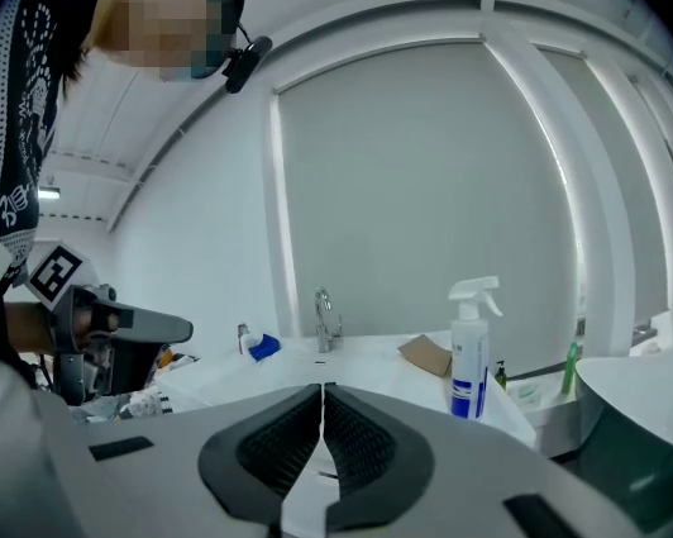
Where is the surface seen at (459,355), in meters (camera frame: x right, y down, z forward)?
(0.201, 0.133, 0.259)

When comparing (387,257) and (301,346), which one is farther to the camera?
(387,257)

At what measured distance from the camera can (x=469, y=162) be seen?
0.793 m

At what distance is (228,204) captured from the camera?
1.033 metres

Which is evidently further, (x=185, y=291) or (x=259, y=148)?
(x=185, y=291)

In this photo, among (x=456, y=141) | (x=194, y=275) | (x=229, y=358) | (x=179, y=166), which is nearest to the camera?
(x=229, y=358)

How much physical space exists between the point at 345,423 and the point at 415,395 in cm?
40.2

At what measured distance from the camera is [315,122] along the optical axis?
1.065 metres

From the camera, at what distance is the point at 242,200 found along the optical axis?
996mm

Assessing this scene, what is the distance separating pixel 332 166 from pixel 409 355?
3.284 feet

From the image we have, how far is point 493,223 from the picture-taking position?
29.86 inches

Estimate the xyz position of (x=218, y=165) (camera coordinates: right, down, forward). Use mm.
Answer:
(-799, -739, 1107)

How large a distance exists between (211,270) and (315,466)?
1157mm

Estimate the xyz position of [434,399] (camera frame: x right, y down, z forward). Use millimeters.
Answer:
(220, 277, 335)

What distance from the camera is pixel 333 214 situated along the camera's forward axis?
3.288 ft

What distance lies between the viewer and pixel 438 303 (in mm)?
826

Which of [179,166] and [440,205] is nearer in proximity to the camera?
[440,205]

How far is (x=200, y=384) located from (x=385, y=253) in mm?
936

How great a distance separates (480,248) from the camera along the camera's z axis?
0.777 meters

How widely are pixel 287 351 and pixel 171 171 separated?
2025 mm

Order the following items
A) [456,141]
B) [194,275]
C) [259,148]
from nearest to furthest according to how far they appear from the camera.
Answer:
[456,141]
[259,148]
[194,275]

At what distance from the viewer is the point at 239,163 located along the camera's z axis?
103.0cm

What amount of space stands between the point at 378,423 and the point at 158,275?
2112mm
